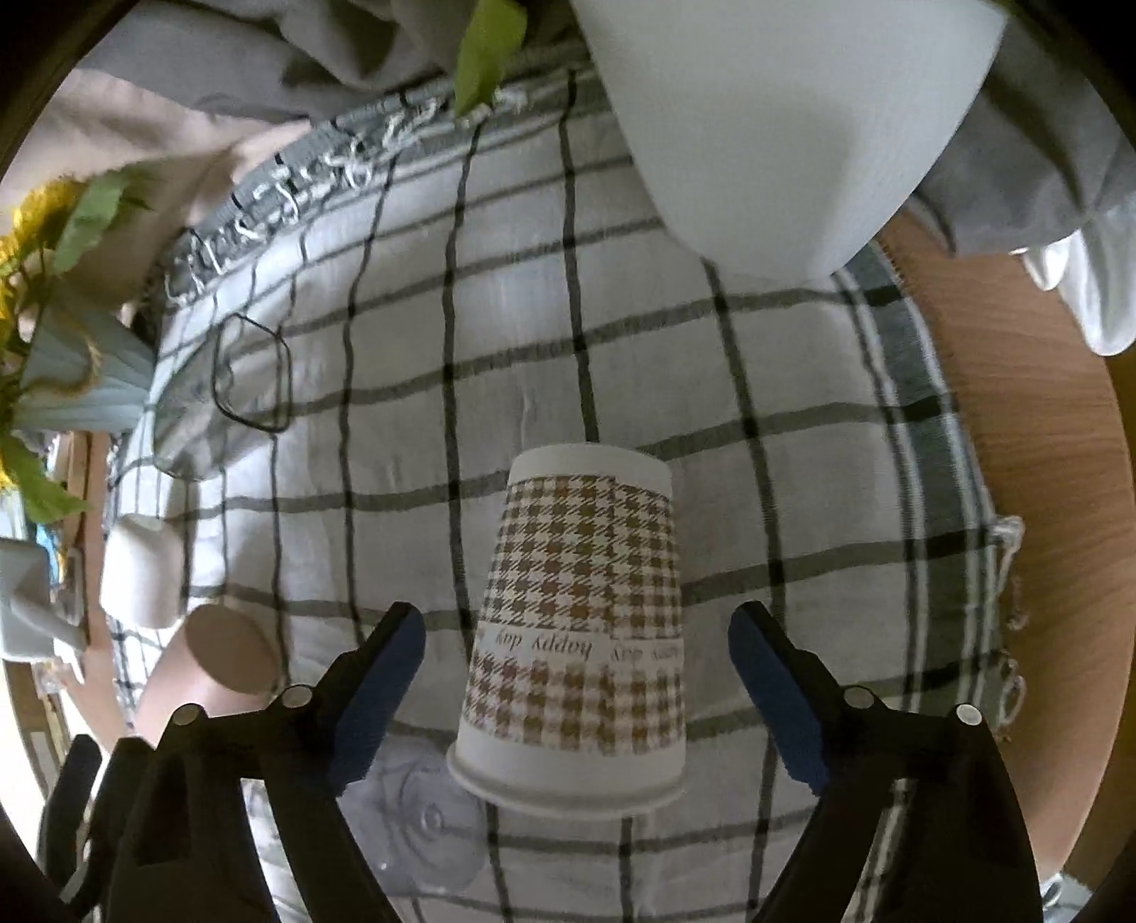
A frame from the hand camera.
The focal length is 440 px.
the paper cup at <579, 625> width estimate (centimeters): 5.8
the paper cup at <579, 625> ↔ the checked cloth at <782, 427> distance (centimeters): 10.8
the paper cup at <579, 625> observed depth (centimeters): 10.1
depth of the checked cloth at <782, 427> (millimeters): 152
